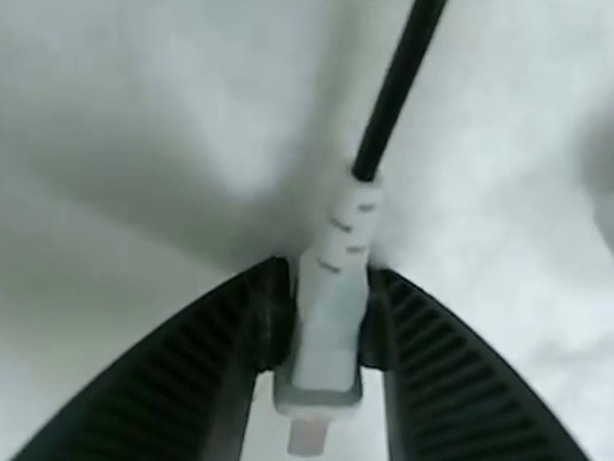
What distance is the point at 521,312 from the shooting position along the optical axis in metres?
0.129

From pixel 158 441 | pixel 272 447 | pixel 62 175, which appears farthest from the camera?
pixel 272 447

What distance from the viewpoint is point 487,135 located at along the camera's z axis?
0.105 meters

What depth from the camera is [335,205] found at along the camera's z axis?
0.105 m

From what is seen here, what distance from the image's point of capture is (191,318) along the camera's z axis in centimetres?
11.0

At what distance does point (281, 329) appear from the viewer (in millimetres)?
117

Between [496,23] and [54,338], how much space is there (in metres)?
0.101

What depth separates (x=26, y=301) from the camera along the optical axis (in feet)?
0.437

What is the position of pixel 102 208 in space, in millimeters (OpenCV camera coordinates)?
(-34, -4, 118)

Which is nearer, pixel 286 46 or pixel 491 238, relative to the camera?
pixel 286 46

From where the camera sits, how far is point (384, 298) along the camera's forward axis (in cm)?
11.4

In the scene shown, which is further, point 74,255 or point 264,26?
point 74,255

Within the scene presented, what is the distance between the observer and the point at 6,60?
101mm

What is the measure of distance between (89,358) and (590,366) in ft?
0.324

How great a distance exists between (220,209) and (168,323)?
2.1 centimetres

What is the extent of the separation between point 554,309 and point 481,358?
0.034m

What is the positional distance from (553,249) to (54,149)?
0.275ft

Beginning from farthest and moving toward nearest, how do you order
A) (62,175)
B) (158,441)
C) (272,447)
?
(272,447)
(62,175)
(158,441)

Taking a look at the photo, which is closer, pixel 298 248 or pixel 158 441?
pixel 158 441

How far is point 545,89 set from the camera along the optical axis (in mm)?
100

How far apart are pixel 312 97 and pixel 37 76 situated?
41 mm

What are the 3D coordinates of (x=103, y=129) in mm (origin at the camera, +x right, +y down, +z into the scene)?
(-31, -16, 108)

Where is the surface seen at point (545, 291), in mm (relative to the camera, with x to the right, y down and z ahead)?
(43, 11, 125)
